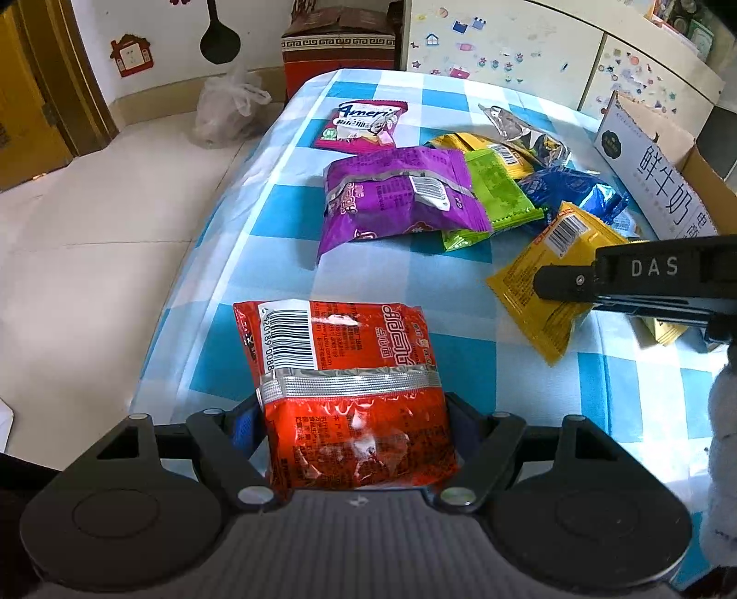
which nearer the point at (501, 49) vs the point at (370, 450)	The point at (370, 450)
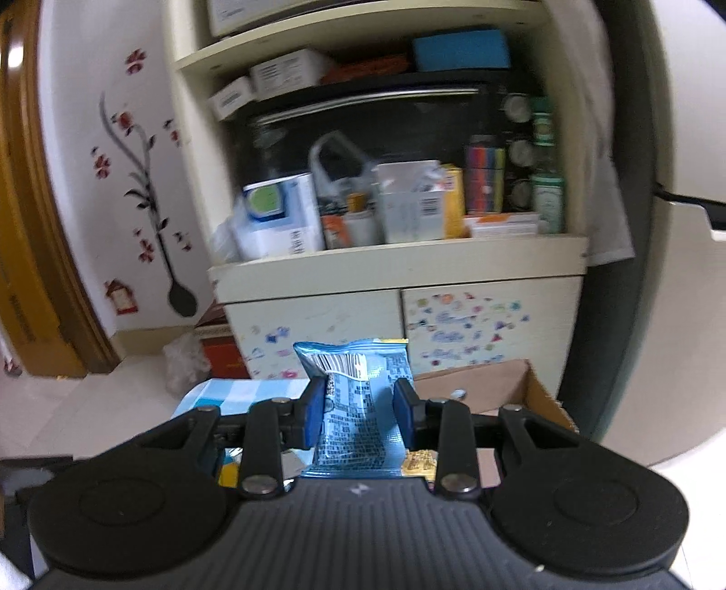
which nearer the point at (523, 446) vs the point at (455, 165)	The point at (523, 446)
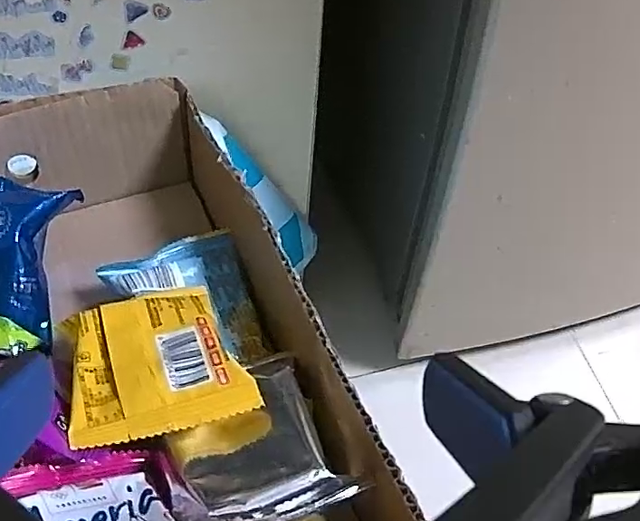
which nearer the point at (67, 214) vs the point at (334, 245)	The point at (67, 214)
